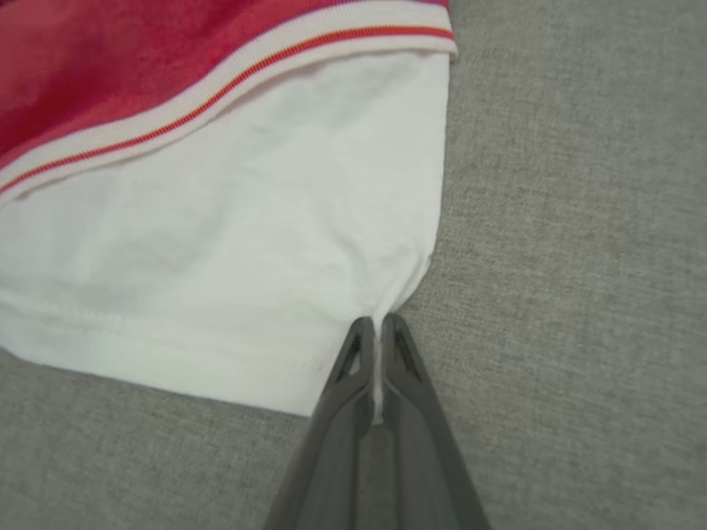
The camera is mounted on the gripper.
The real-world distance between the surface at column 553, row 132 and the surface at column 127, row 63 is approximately 5.2 inches.
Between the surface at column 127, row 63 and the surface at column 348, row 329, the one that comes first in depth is the surface at column 348, row 329.
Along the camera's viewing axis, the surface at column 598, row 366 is 3.2 inches out.
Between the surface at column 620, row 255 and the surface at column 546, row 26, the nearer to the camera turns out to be the surface at column 620, row 255.
